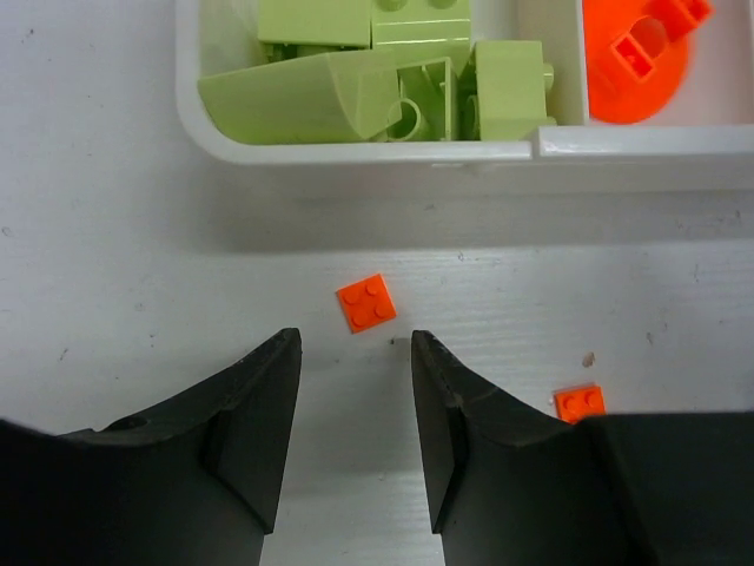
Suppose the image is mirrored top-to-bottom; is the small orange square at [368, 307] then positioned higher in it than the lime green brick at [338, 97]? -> yes
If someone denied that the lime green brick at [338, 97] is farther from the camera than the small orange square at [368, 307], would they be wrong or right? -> right
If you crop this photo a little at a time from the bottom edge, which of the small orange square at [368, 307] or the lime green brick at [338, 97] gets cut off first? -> the small orange square
